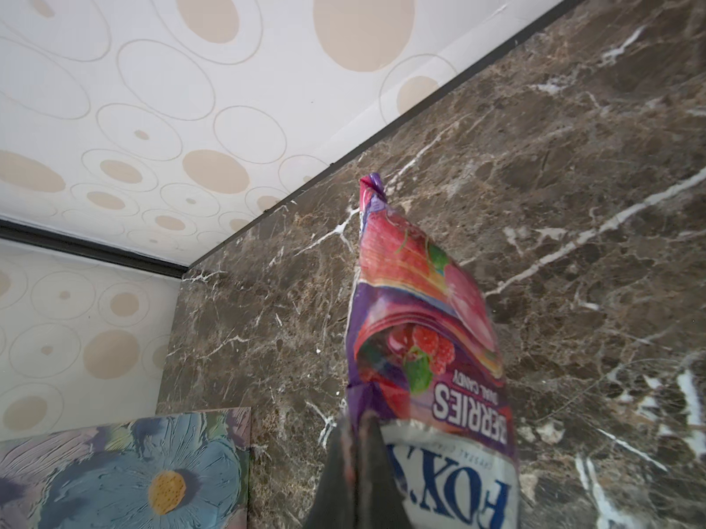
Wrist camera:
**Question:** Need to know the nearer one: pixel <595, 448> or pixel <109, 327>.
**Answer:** Pixel <595, 448>.

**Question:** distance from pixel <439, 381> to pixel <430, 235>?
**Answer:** About 214 millimeters.

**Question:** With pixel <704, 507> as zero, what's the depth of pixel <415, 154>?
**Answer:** Looks like 191 millimeters.

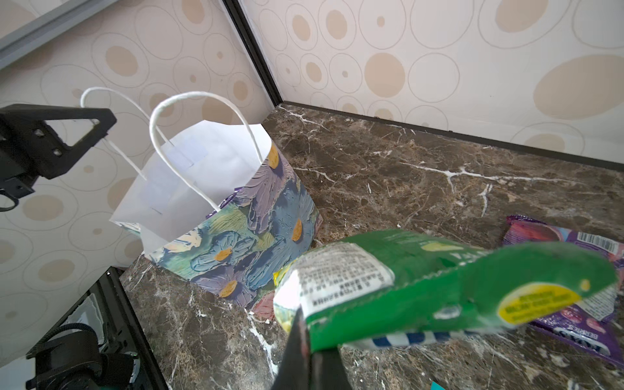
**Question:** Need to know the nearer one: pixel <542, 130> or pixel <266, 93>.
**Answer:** Pixel <542, 130>.

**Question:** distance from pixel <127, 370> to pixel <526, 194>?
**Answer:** About 775 millimeters.

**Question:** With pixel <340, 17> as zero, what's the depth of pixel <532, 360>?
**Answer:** Looks like -222 millimeters.

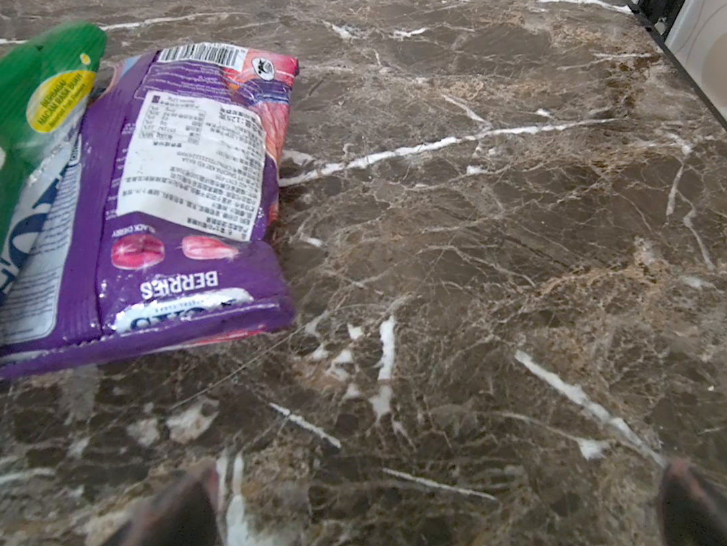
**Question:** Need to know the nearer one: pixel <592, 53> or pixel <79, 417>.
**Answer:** Pixel <79, 417>.

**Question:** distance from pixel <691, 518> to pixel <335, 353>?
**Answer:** About 130 millimeters.

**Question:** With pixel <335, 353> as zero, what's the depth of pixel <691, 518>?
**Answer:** Looks like -110 millimeters.

